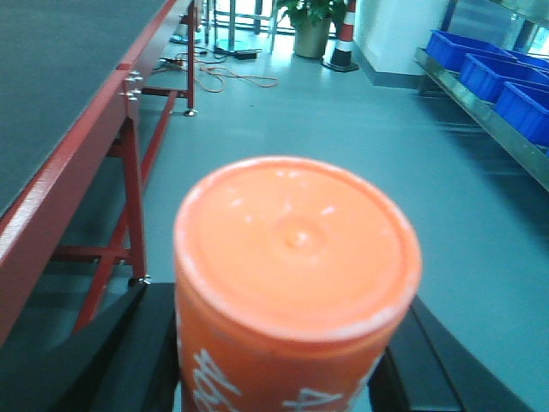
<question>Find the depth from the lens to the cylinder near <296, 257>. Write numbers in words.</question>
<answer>eight centimetres</answer>
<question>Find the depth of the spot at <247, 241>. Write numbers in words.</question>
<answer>eight centimetres</answer>
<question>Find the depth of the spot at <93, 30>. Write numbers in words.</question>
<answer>one hundred seventeen centimetres</answer>
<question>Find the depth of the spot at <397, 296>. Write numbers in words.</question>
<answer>eight centimetres</answer>
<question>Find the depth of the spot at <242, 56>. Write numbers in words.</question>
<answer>three hundred twenty-nine centimetres</answer>
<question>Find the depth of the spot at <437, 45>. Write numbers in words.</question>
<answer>two hundred sixty-five centimetres</answer>
